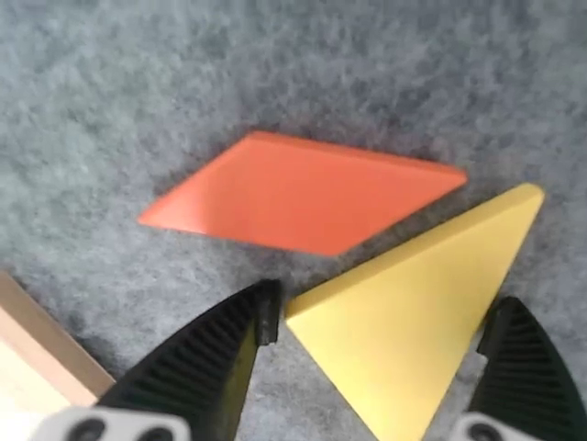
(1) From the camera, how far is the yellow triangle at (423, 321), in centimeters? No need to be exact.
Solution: 11 cm.
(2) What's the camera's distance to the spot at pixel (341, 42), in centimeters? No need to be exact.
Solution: 8 cm.
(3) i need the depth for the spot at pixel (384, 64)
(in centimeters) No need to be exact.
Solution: 9 cm.
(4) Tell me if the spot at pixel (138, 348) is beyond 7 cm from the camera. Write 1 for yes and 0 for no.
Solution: 1
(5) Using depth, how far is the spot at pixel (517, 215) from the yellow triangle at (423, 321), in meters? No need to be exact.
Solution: 0.03 m.
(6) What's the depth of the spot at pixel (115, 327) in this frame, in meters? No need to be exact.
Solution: 0.12 m.
